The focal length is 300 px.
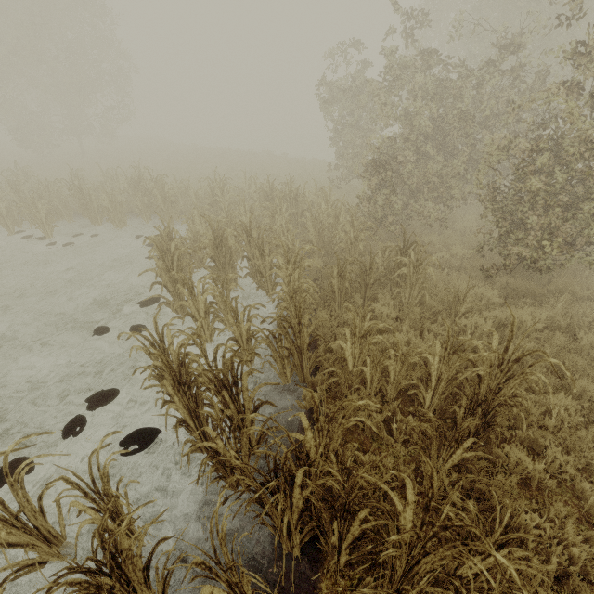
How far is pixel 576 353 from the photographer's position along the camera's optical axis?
214 inches

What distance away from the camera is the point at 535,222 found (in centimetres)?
620

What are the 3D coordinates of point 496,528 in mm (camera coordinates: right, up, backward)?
(1709, -1987, -2549)

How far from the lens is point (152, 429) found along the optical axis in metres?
4.45

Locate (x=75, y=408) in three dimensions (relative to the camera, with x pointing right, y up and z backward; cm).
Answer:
(-383, -194, -514)

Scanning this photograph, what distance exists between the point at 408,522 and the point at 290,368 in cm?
291

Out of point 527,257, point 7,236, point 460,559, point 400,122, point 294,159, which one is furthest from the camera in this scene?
point 294,159

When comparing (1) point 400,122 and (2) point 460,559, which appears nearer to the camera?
(2) point 460,559

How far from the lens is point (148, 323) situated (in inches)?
278

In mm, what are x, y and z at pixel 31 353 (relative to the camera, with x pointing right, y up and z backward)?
(-5655, -1194, -6316)

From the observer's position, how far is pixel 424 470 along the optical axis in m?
3.44

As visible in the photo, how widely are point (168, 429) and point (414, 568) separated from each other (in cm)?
373

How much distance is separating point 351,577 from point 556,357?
502cm

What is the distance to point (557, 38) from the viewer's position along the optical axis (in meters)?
13.1

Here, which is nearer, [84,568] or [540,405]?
[84,568]

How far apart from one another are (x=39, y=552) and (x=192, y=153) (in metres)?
28.9

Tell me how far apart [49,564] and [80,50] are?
30564 millimetres

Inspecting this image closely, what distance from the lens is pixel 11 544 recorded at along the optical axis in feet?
9.30

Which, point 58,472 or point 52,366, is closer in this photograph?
point 58,472

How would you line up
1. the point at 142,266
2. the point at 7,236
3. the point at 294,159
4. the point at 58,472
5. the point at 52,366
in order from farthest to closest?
the point at 294,159 → the point at 7,236 → the point at 142,266 → the point at 52,366 → the point at 58,472

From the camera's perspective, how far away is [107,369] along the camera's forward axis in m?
5.88
